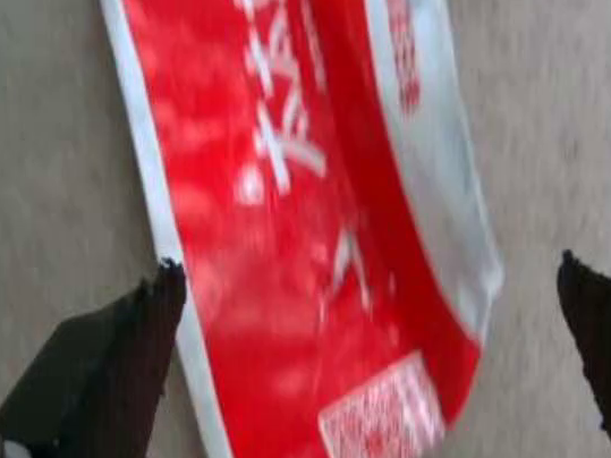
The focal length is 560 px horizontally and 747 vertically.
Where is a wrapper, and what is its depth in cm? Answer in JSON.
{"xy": [298, 227], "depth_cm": 18.0}
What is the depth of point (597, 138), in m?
0.29
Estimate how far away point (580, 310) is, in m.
0.12
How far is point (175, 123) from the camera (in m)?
0.17
